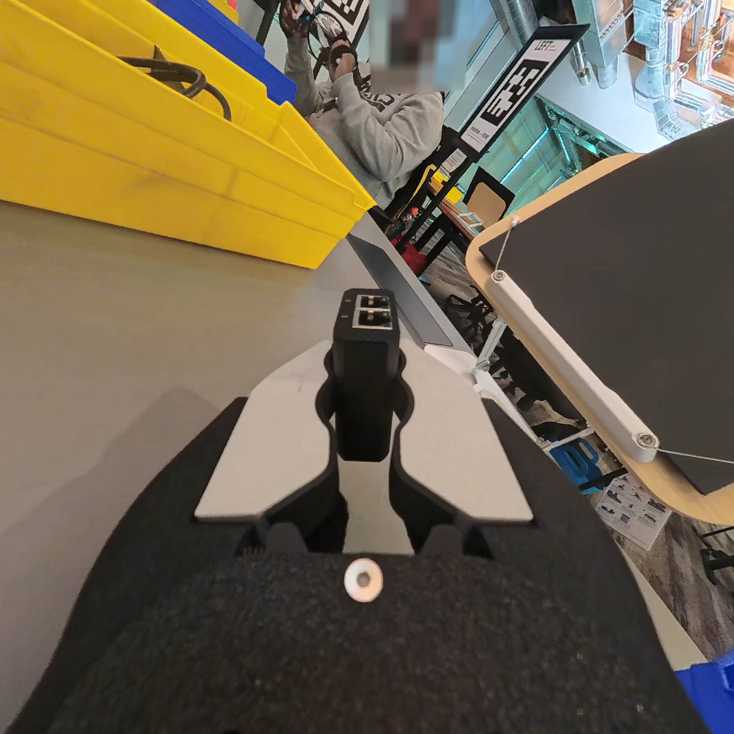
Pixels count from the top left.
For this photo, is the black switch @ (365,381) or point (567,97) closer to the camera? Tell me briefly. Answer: The black switch @ (365,381) is the nearer one.
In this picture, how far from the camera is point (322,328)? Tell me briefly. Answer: About 31.0 centimeters from the camera.
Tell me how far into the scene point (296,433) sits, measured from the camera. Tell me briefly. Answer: Somewhere near 8.1 centimeters.
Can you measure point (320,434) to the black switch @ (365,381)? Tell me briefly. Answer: Close to 2.7 centimeters.
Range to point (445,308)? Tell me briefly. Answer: Maybe 297.9 centimeters.
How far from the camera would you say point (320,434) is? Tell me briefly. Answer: I'd say 8.1 centimeters.
